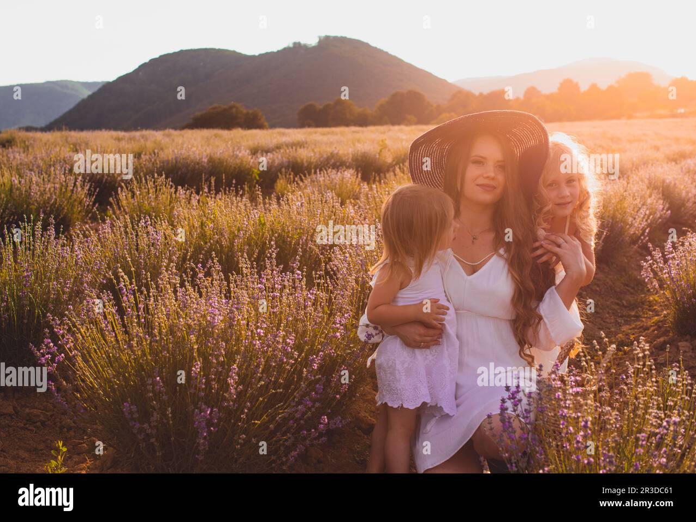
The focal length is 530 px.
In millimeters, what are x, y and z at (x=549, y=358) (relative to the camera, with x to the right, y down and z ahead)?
(960, 463, 2516)

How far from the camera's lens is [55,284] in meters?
3.04

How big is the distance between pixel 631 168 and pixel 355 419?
8342mm

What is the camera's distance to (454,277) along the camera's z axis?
2.46 m

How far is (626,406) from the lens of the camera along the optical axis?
267 cm

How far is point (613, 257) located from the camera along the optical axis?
17.4 feet

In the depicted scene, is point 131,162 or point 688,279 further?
point 131,162

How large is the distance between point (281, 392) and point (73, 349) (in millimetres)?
1110

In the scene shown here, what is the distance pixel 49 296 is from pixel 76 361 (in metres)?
0.85

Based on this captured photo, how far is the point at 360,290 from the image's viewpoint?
3205mm

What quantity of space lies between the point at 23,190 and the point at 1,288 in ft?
9.06

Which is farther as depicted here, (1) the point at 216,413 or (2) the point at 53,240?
(2) the point at 53,240

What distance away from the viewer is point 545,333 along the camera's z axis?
235 centimetres

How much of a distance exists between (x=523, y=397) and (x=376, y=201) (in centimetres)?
310

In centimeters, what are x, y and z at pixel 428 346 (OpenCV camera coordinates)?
(35, 37, 227)

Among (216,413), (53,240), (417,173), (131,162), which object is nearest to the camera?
(216,413)

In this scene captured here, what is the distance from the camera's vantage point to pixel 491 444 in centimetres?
210

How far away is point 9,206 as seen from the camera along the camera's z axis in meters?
5.04

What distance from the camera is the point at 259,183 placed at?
797 cm

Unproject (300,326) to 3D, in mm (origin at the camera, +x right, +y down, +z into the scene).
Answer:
(-231, 321, 2575)

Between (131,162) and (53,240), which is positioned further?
(131,162)

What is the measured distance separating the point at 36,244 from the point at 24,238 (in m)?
0.19

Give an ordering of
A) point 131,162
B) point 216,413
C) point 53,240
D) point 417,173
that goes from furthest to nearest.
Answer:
point 131,162
point 53,240
point 417,173
point 216,413
